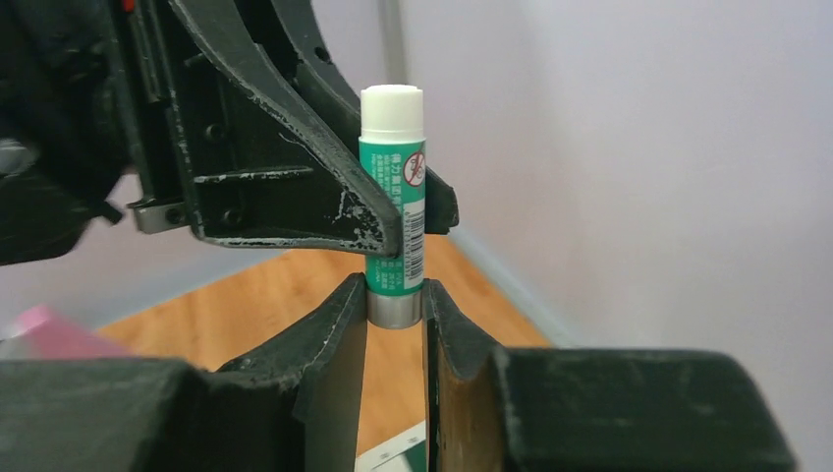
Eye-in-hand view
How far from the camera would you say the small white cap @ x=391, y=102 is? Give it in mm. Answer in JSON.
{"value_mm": 114}
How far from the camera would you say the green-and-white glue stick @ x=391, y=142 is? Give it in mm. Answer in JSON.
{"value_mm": 116}
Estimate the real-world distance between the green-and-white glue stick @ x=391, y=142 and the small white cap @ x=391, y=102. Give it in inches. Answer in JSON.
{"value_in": 0.4}
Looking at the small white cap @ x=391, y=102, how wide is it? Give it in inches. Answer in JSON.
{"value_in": 0.7}
